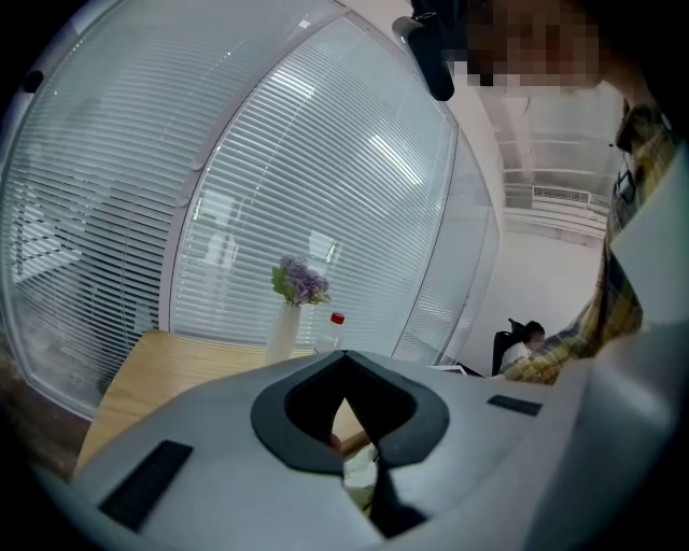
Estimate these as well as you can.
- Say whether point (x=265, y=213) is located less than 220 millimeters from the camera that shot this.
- No.
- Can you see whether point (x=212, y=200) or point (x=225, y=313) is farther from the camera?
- Point (x=225, y=313).
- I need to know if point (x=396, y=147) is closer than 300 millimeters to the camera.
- No.
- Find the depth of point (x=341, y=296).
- 596 millimeters.
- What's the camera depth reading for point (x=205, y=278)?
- 358 millimeters.
